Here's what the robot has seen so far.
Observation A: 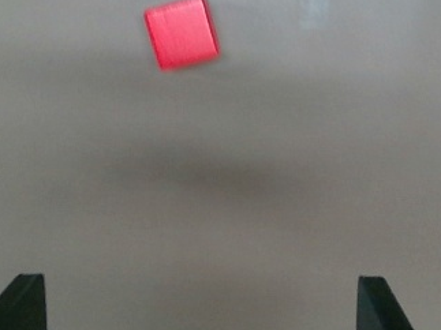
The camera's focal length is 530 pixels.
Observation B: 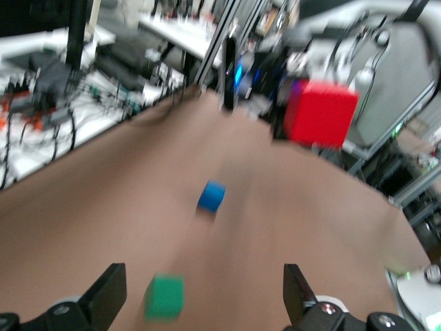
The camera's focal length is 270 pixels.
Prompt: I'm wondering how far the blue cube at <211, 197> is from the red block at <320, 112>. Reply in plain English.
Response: They're about 41.4 centimetres apart.

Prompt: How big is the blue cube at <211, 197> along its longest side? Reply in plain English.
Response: My estimate is 7.1 centimetres.

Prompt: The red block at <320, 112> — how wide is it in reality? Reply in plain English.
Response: Around 6.9 centimetres across.

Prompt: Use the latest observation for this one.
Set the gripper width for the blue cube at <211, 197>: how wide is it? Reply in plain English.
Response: I'd say 5.0 centimetres.

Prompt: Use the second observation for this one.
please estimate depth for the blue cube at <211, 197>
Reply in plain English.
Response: It's roughly 64.7 centimetres from the lens.

